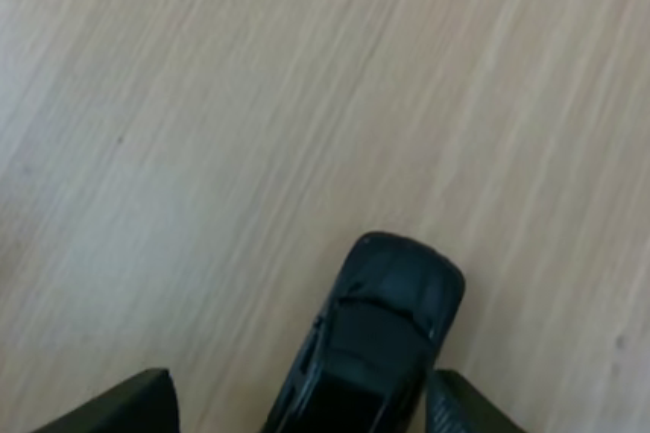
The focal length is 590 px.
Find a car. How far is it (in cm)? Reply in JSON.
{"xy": [353, 388], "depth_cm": 12.0}
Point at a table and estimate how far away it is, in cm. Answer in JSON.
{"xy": [562, 91], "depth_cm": 14.8}
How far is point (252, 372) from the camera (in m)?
0.141
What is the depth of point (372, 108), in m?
0.150
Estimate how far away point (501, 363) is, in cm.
13.9
